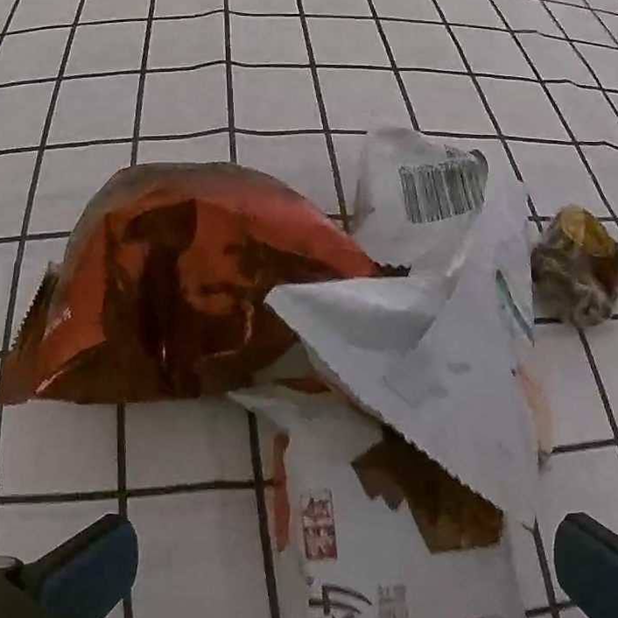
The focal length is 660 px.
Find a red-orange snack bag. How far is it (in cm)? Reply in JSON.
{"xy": [152, 307], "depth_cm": 14.7}
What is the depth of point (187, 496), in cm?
17.1
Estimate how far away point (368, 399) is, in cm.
13.0
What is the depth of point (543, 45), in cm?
31.8
